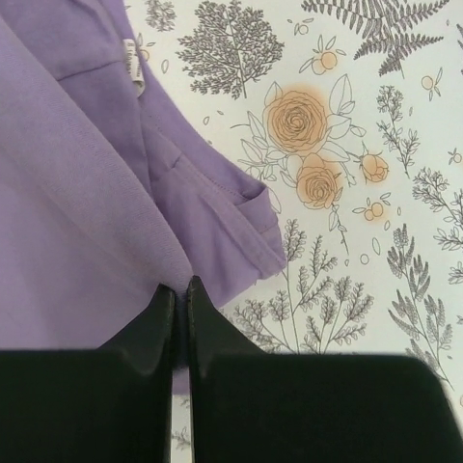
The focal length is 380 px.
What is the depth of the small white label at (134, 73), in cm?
21.7
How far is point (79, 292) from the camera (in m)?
0.203
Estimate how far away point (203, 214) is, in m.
0.216
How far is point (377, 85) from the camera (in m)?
0.235
